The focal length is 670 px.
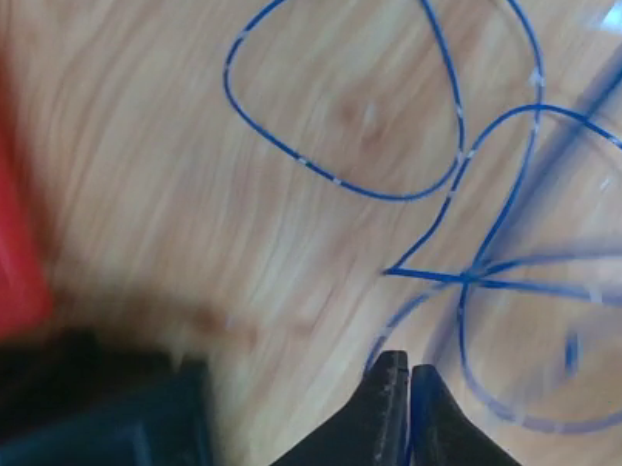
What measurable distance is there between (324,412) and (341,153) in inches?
3.95

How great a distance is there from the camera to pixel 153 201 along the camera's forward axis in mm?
241

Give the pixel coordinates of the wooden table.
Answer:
(130,31)

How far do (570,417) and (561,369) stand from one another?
2.1 cm

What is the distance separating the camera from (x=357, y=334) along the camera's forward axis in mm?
239

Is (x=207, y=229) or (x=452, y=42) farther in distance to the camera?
(x=207, y=229)

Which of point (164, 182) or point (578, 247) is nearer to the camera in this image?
point (578, 247)

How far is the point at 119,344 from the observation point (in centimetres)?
26.3

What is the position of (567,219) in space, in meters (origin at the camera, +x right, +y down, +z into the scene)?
(0.083, -0.005, 0.207)

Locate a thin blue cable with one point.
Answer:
[452, 196]

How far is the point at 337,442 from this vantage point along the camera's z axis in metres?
0.091

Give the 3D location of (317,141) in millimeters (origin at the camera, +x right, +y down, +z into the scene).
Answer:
(3, -29, 220)

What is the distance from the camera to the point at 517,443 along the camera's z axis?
0.238 meters

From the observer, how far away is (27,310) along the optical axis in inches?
9.00

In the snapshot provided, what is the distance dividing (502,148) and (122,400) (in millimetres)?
141

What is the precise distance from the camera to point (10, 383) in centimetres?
22.1

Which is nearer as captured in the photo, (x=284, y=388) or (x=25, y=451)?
(x=25, y=451)

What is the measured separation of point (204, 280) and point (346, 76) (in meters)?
0.089

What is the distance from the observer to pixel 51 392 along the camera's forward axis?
22.1 cm
